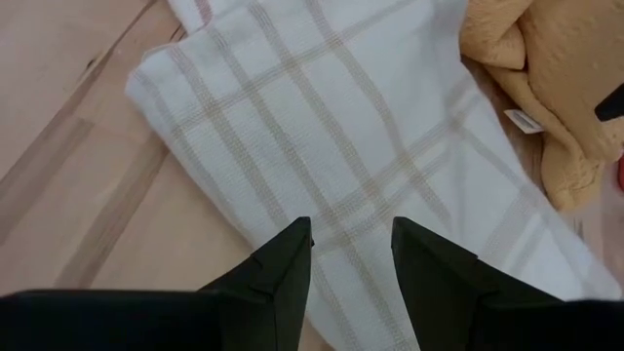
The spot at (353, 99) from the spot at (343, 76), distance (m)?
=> 0.012
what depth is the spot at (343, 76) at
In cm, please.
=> 14.4
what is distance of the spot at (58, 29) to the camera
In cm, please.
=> 17.1
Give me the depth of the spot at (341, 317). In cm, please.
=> 13.3
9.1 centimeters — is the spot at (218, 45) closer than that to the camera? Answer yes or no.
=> no
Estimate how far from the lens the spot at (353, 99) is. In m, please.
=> 0.143
